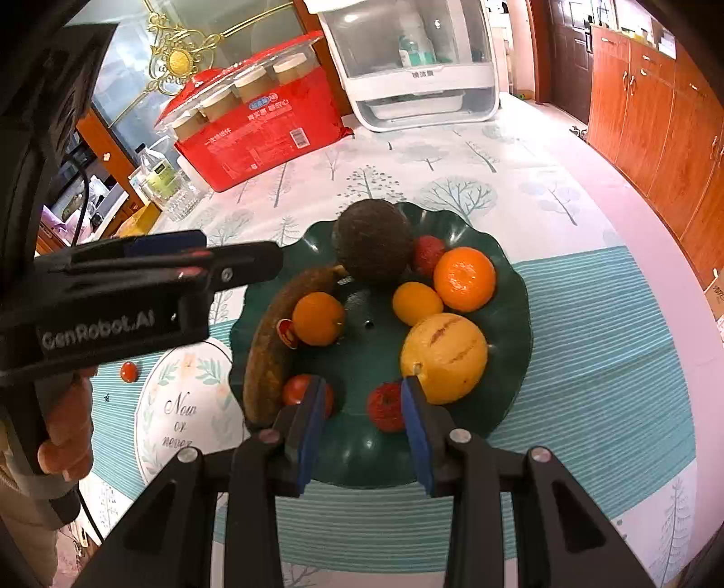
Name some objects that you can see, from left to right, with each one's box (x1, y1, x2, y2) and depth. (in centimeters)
red tomato: [120, 361, 139, 383], 26.7 cm
white oval placemat: [134, 338, 248, 484], 24.0 cm
red plastic package: [155, 32, 352, 192], 34.5 cm
clear glass cup: [162, 171, 207, 222], 46.9 cm
dark green bowl: [229, 203, 533, 488], 16.4 cm
brown banana: [243, 266, 347, 427], 18.7 cm
red tomato: [283, 374, 334, 418], 18.0 cm
orange fruit: [292, 292, 345, 346], 19.4 cm
dark brown avocado: [332, 199, 414, 285], 18.6 cm
red tomato: [367, 382, 405, 432], 16.0 cm
orange fruit: [392, 282, 443, 327], 18.6 cm
orange fruit: [400, 313, 488, 404], 14.0 cm
red tomato: [412, 235, 446, 277], 20.4 cm
orange fruit: [433, 247, 496, 312], 17.7 cm

